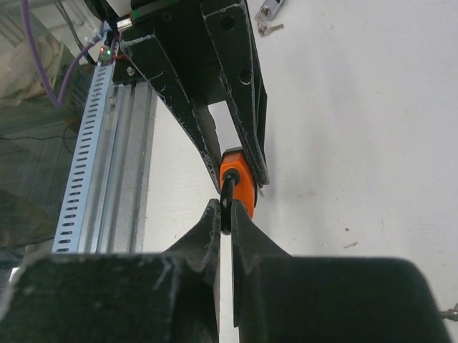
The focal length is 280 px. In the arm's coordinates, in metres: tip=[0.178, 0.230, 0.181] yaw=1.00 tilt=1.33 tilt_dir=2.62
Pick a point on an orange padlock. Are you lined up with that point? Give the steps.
Orange padlock: at (242, 180)
Going straight down, the gripper lands at: (258, 255)
Error right in the picture ≈ 0.005 m (as if seen from straight overhead; perspective puts the point's pixel left of the landing spot)
Error up in the picture ≈ 0.023 m
Picture right, in the arm's axes = (cos(yaw), sin(yaw)) = (cos(1.00), sin(1.00)) = (0.540, 0.841)
Picture up, in the arm's axes = (-sin(yaw), cos(yaw)) = (-0.841, 0.540)
Move = error right × picture right + error up × picture up = 0.005 × (0.540, 0.841) + 0.023 × (-0.841, 0.540) = (-0.017, 0.017) m
Goal = tip + move = (0.178, 0.230) + (-0.017, 0.017) = (0.161, 0.247) m
Distance to move = √((-0.017)² + 0.017²) = 0.024 m
Lined up (within 0.02 m)? 0.024 ≥ 0.02, so no
